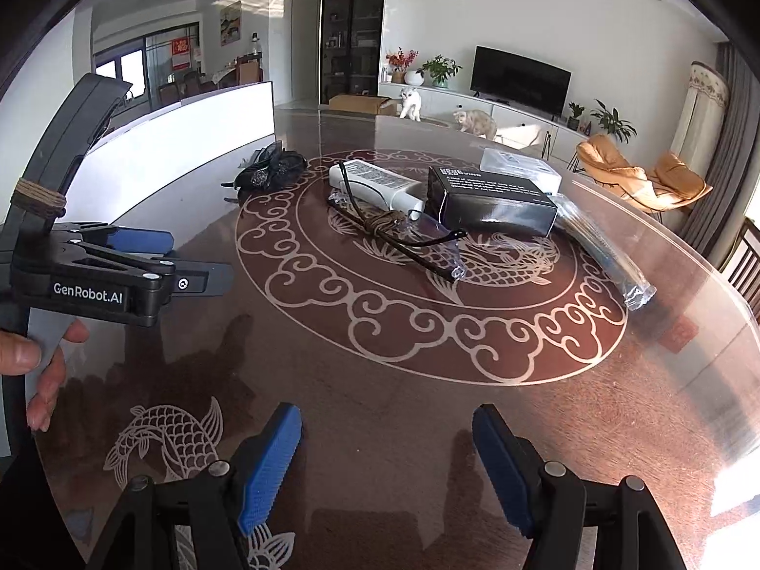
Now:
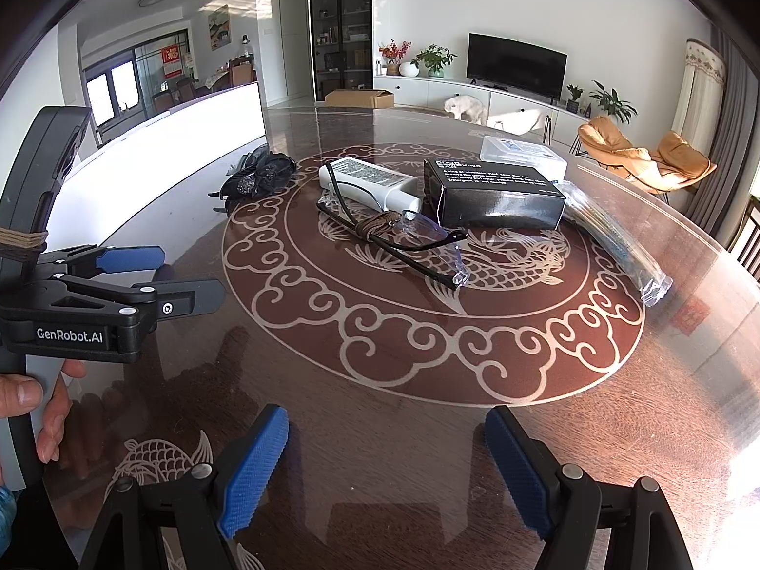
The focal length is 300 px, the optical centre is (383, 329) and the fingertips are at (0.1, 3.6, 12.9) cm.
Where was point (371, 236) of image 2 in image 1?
[378, 231]
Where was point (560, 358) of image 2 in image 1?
[547, 347]
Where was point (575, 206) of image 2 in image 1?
[566, 216]
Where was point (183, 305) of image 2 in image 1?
[197, 283]
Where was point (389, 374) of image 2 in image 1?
[393, 351]
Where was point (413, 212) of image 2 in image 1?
[418, 212]
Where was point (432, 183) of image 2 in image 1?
[435, 187]
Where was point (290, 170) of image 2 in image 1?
[301, 168]
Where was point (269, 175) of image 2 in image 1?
[282, 170]
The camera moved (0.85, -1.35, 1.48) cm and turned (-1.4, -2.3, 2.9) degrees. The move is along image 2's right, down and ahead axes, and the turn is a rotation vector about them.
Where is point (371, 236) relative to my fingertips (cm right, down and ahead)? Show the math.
In image 1: (378, 231)
Lens distortion: small
With the camera's turn undone = (378, 231) rotated by (1.4, 2.3, -2.9) degrees = (385, 223)
Disparity in x = 385 - 371 = 14 px
Pixels from centre = 385 - 383 = 2 px
Depth = (focal length * move right - pixels from centre * move ahead) / disparity = (300 * 0.85 - 2 * 1.48) / 14 = (255 - 2.96) / 14 = 252.04 / 14 = 18.0 cm
Right of the camera ≈ -0.7 cm
Down from the camera ≈ -5.8 cm
Offset = (right, down, depth) - fingertips = (-0.7, -5.8, 18.0) - (0.1, 3.6, 12.9) = (-0.8, -9.4, 5.1) cm
If I closed now, would that point be between the fingertips? no
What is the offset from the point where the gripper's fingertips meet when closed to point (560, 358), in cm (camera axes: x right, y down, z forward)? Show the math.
In image 1: (547, 347)
Lens distortion: too large to triangulate
Depth by eye ≈ 14.0 cm
Right of the camera ≈ 9.5 cm
Down from the camera ≈ 1.5 cm
Offset = (right, down, depth) - fingertips = (9.5, 1.5, 14.0) - (0.1, 3.6, 12.9) = (9.4, -2.1, 1.1) cm
If I closed now, would that point be between the fingertips? no
